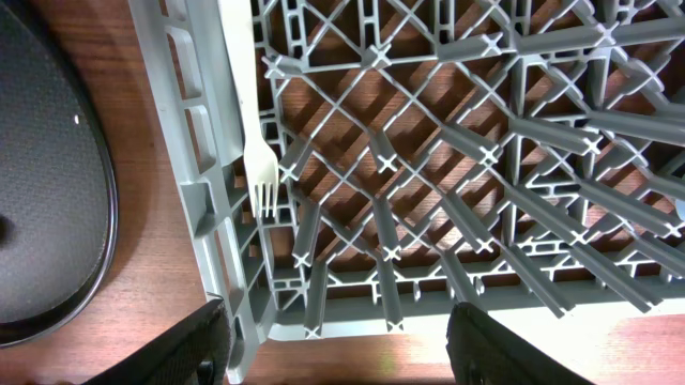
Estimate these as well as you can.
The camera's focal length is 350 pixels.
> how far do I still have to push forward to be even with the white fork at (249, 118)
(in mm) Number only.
167
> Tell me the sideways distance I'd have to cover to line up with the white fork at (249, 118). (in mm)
63 left
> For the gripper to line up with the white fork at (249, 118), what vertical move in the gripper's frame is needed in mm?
18 up
